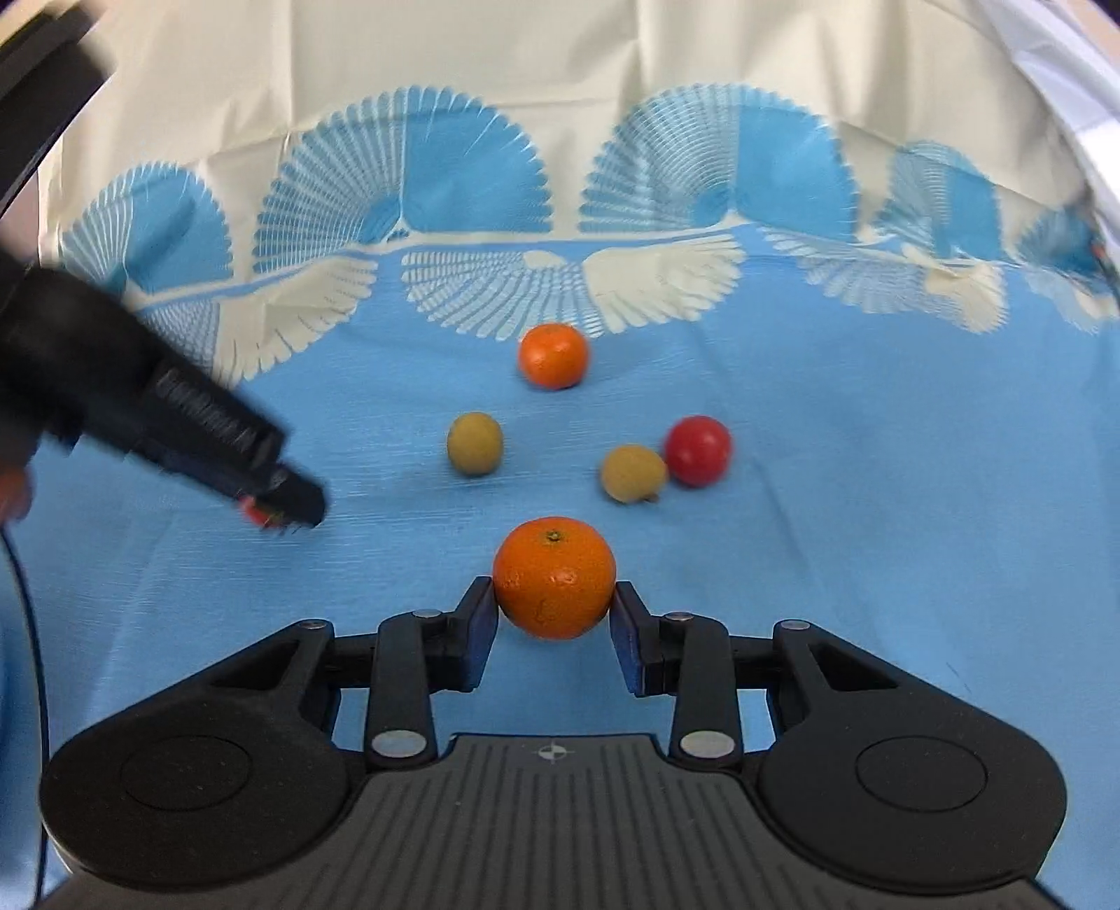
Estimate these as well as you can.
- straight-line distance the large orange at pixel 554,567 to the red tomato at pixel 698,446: 110 mm
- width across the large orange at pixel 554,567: 31 mm
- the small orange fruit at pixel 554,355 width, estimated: 37 mm
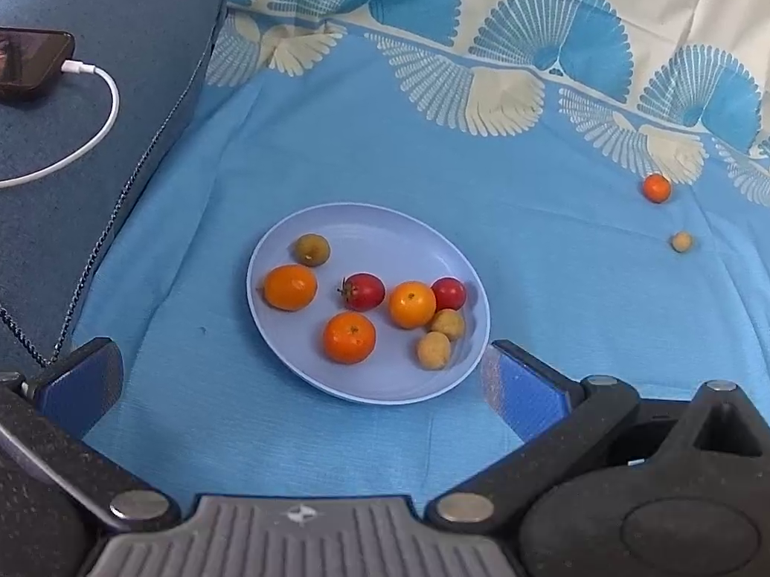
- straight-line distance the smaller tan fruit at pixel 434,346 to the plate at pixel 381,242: 116 mm
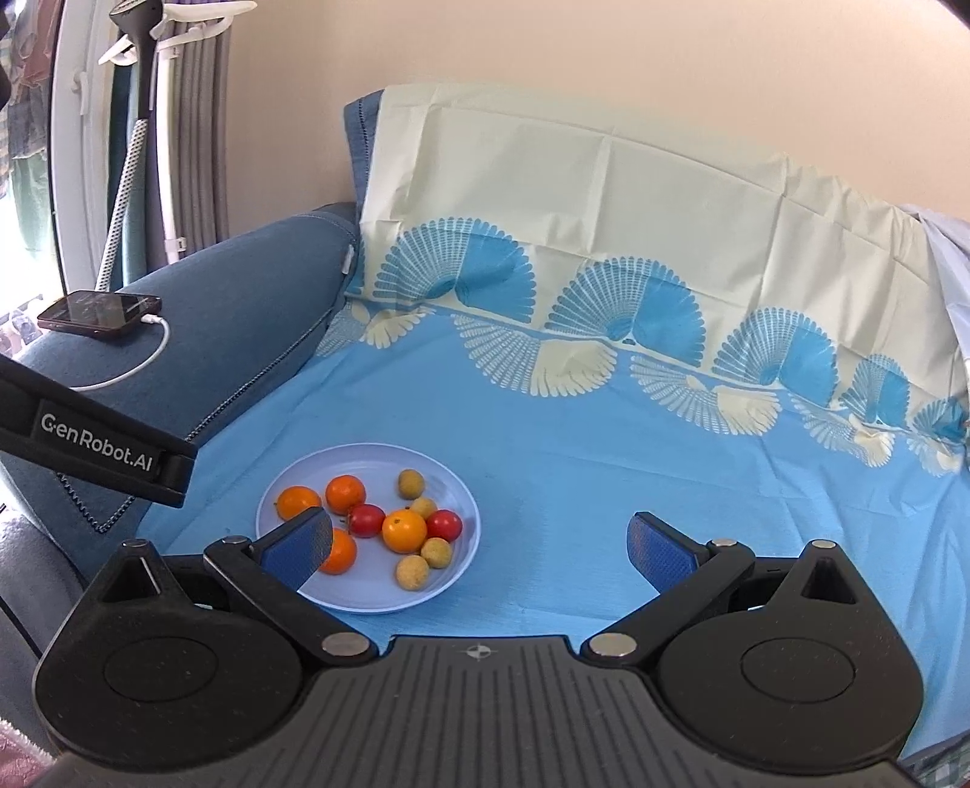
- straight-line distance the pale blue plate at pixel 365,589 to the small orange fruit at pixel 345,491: 90 mm
